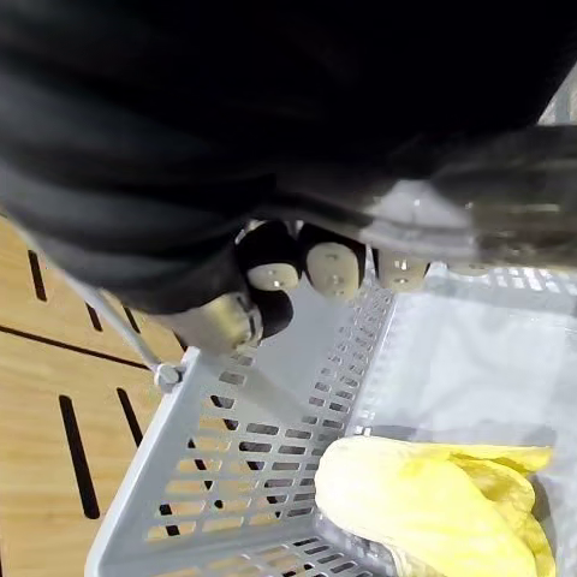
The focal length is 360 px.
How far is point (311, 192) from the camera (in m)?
0.07
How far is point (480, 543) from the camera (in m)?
0.24
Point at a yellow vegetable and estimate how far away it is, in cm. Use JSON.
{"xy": [447, 507], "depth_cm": 25.2}
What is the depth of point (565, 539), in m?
0.26
